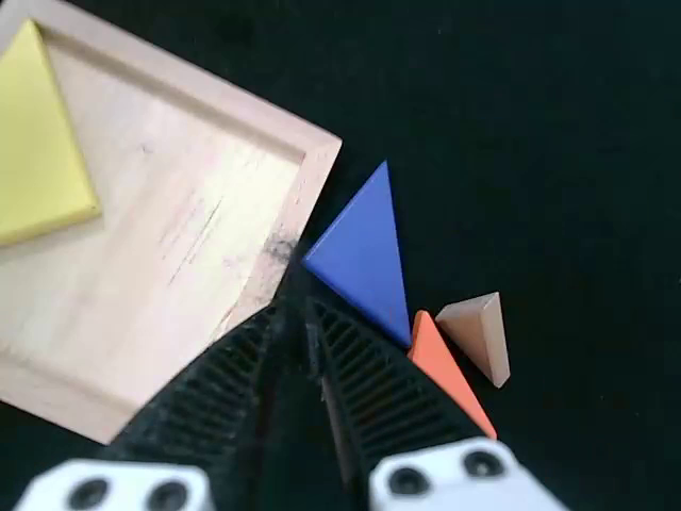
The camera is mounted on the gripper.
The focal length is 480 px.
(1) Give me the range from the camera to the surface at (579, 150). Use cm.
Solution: 20.1 cm
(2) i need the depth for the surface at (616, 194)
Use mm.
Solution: 200 mm
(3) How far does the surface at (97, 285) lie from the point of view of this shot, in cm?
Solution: 15.9 cm
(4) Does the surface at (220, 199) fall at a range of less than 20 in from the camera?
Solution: yes
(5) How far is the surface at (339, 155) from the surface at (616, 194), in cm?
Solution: 11.7 cm
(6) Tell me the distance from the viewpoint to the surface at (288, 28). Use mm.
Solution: 187 mm
